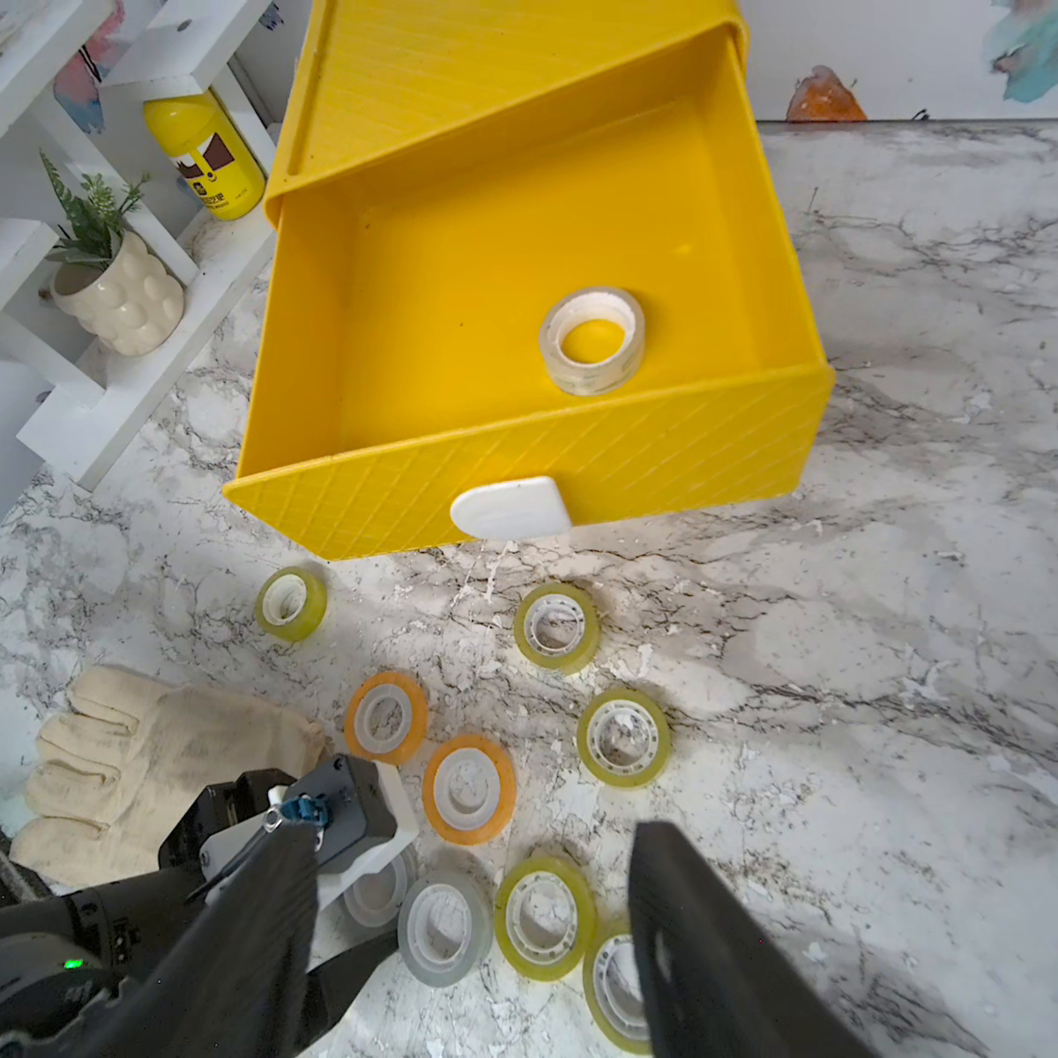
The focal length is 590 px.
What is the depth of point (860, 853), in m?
0.268
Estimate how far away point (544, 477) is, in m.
0.176
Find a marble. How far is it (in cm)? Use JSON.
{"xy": [965, 659], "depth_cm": 28.4}
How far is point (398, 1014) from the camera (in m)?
0.304
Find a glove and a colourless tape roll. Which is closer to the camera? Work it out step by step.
Glove: pixel (148, 740), depth ~ 41.6 cm
Colourless tape roll: pixel (443, 916), depth ~ 31.5 cm
Comparison: 31.5 < 41.6
Closer to the camera: colourless tape roll
